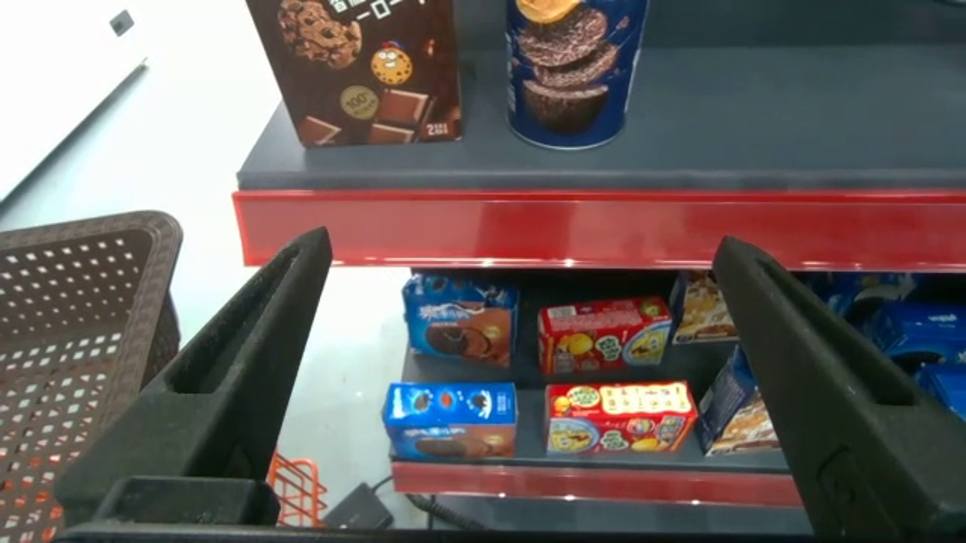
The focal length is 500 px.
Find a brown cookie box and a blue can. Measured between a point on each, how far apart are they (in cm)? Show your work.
Brown cookie box: pixel (356, 104), depth ≈ 23.5 cm
Blue can: pixel (575, 38), depth ≈ 20.4 cm
Gap across the image ≈ 10.0 cm
Depth gap = 23.5 - 20.4 = 3.1 cm
Straight-line distance = √(gap across the image² + depth gap²) = √(10.0² + 3.1²) = 10.5 cm
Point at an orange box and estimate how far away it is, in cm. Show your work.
Position in the image: (636, 417)
Edges: (548, 420), (696, 415)
Span in the image = √((696 - 548)² + (420 - 415)²) = 148 px
Actual span ≈ 14.0 cm
Depth = focal length × actual span / span in the image = 500 × 14.0 / 148 = 47.3 cm
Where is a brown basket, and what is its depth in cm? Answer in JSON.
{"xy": [88, 322], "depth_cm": 33.0}
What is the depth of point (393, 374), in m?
1.110
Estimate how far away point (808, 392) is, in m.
0.090
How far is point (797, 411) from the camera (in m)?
0.093
